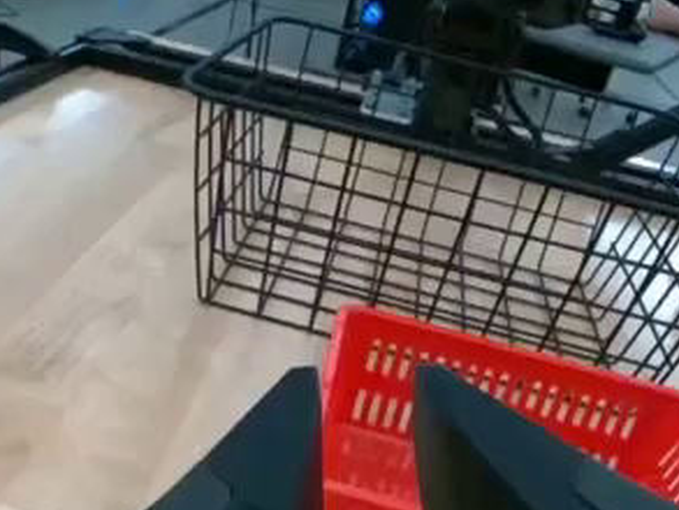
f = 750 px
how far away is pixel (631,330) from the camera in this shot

about 49.7 centimeters

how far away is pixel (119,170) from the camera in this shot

about 53.7 centimeters

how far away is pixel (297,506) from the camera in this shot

about 6.9 centimeters

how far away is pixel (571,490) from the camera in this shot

about 6.9 centimeters

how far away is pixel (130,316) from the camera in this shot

about 38.1 centimeters

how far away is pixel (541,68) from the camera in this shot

about 122.0 centimeters

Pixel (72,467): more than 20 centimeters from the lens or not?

yes

